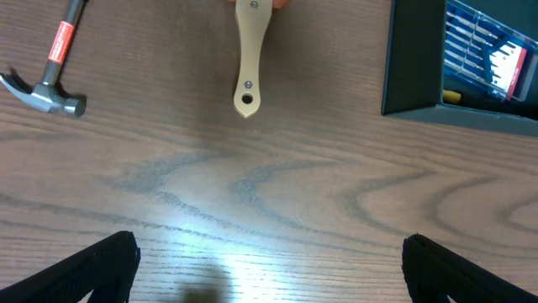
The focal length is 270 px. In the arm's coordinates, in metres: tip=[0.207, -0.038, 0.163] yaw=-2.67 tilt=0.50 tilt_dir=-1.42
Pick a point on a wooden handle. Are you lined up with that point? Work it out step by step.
Wooden handle: pixel (256, 17)
Where the gripper would land: (239, 189)
Error right in the picture ≈ 0.013 m
Error up in the picture ≈ 0.163 m
Picture right, in the arm's axes = (cos(yaw), sin(yaw)) = (cos(-2.67), sin(-2.67)) = (-0.891, -0.454)
Picture up, in the arm's axes = (-sin(yaw), cos(yaw)) = (0.454, -0.891)
Move = error right × picture right + error up × picture up = 0.013 × (-0.891, -0.454) + 0.163 × (0.454, -0.891) = (0.062, -0.151) m
Goal = tip + move = (0.207, -0.038) + (0.062, -0.151) = (0.269, -0.189) m
Distance to move = √(0.062² + (-0.151)²) = 0.163 m
Lined up (within 0.02 m)? 0.163 ≥ 0.02, so no
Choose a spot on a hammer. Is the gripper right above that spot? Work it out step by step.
Hammer: pixel (44, 98)
Where the gripper would land: (239, 189)
Error right in the picture ≈ -0.166 m
Error up in the picture ≈ 0.080 m
Picture right, in the arm's axes = (cos(yaw), sin(yaw)) = (cos(-2.67), sin(-2.67)) = (-0.891, -0.454)
Picture up, in the arm's axes = (-sin(yaw), cos(yaw)) = (0.454, -0.891)
Move = error right × picture right + error up × picture up = -0.166 × (-0.891, -0.454) + 0.080 × (0.454, -0.891) = (0.184, 0.004) m
Goal = tip + move = (0.207, -0.038) + (0.184, 0.004) = (0.391, -0.034) m
Distance to move = √(0.184² + 0.004²) = 0.184 m
Lined up (within 0.02 m)? 0.184 ≥ 0.02, so no
